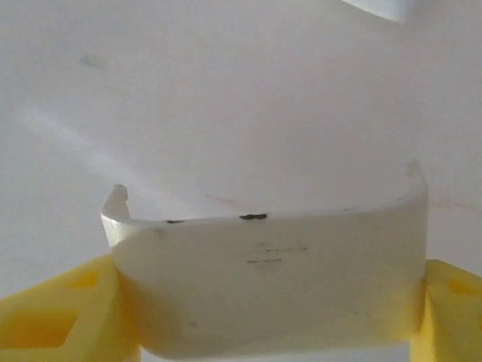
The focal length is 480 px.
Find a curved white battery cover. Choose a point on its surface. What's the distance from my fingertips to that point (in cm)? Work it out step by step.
Where the fingertips would meet: at (278, 286), depth ≈ 9.4 cm
Curved white battery cover: at (267, 277), depth ≈ 7.8 cm
Ahead = object depth − fingertip depth = 7.8 − 9.4 = -1.6 cm
Right of the fingertips ≈ -0.2 cm
Down from the fingertips ≈ -0.7 cm
Distance = √(ahead² + right² + down²) = √((-1.6)² + (-0.2)² + (-0.7)²) = 1.8 cm
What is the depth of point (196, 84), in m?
0.177
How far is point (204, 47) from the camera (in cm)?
17.4
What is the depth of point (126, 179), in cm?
18.8
